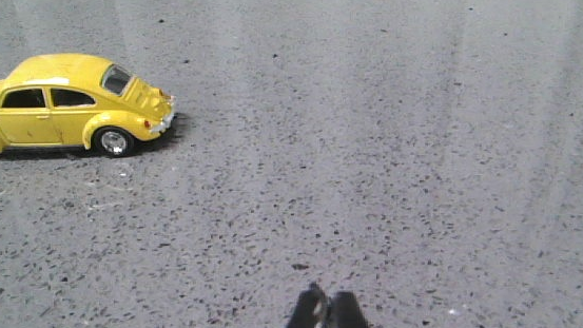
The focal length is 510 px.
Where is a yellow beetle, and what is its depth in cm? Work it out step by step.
Position in the image: (63, 99)
Endpoints: (78, 145), (81, 54)
Span in the image = √((81 - 78)² + (145 - 54)²) = 91 px
Physical span ≈ 4.5 cm
Distance from the camera = focal length × physical span / span in the image = 510 × 4.5 / 91 = 25.2 cm
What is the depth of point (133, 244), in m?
0.20
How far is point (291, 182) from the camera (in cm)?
23.6
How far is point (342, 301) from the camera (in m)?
0.11
